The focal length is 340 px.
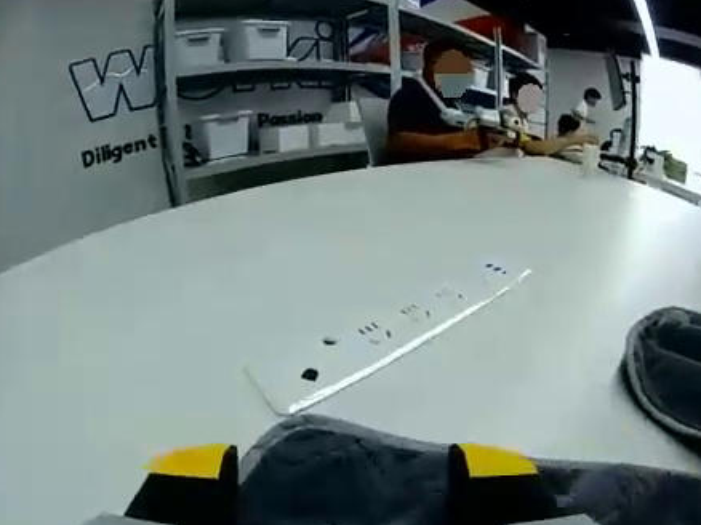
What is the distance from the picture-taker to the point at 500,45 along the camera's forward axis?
9.108 feet

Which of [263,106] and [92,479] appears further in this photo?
[263,106]

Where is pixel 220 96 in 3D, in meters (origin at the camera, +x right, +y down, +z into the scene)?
(-0.917, -1.192, 2.068)

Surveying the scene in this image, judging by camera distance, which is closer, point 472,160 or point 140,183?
point 472,160

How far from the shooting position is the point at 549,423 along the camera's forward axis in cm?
14.8

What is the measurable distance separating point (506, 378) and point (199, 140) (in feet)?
6.896

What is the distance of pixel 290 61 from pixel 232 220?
1575 millimetres

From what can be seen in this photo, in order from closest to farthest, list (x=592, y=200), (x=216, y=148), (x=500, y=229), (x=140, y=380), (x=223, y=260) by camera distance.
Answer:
(x=140, y=380) → (x=223, y=260) → (x=500, y=229) → (x=592, y=200) → (x=216, y=148)

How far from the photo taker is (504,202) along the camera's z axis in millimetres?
571

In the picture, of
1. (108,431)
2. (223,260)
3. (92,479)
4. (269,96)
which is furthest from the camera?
(269,96)

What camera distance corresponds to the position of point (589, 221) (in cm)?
48.9

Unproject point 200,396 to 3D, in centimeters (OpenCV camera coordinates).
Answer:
(-9.2, 8.0, 18.0)

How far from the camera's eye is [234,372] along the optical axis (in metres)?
0.200

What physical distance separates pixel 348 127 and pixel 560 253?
196.2cm

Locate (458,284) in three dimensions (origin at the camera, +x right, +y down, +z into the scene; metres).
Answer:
(0.098, 0.019, 0.296)

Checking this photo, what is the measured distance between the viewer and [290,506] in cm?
11.2

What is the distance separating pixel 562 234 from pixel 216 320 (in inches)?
17.96

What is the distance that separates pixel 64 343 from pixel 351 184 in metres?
0.593

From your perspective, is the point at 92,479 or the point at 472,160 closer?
the point at 92,479

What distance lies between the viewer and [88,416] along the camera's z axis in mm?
153

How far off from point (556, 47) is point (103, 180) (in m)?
6.915

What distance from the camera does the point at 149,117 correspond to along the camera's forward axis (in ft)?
5.953

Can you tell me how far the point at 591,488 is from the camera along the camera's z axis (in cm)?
9.7
